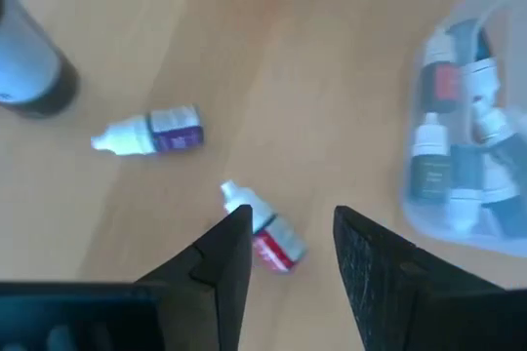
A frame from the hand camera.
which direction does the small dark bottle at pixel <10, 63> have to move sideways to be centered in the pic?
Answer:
right
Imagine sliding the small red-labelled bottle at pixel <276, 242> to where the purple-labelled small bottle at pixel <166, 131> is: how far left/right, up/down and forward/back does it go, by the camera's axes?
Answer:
5cm to the left, 5cm up, 0cm back
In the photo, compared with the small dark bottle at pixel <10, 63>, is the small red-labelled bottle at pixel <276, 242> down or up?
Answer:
down
